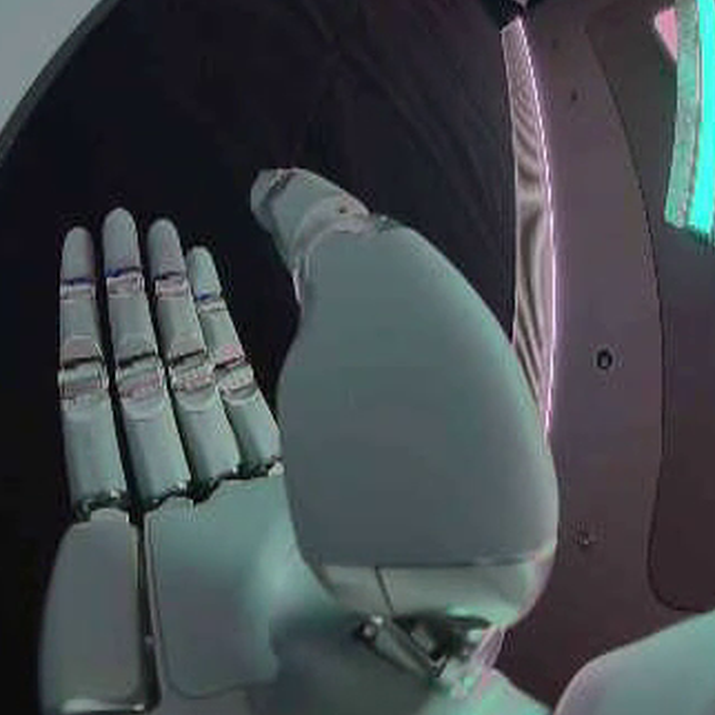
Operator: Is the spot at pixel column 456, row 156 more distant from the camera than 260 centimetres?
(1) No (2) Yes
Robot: 1
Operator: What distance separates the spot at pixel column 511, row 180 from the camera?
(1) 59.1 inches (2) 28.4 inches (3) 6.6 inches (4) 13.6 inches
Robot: 1
